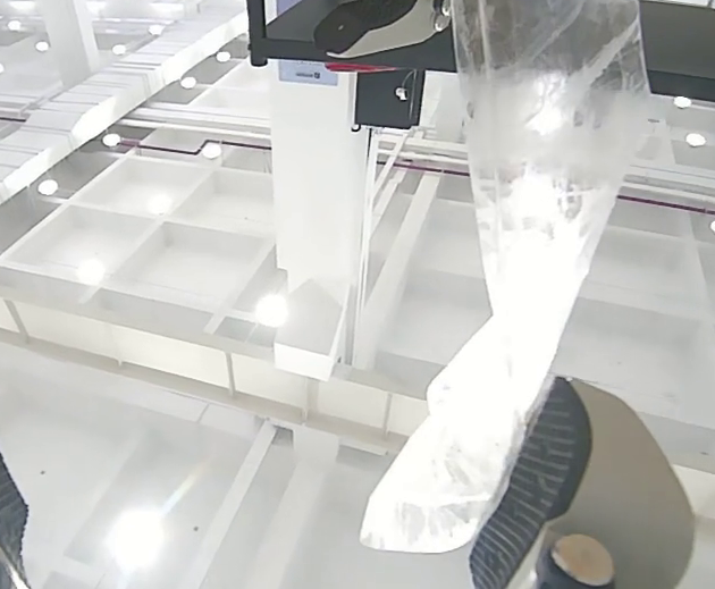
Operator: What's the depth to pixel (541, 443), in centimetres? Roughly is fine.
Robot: 10 centimetres
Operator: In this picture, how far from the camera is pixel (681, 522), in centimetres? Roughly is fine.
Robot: 8 centimetres
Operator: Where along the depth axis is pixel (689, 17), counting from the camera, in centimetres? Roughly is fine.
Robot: 86 centimetres
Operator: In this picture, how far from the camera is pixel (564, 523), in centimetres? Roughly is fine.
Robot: 8 centimetres
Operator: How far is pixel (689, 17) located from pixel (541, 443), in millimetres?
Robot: 979 millimetres
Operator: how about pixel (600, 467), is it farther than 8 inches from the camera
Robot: nope
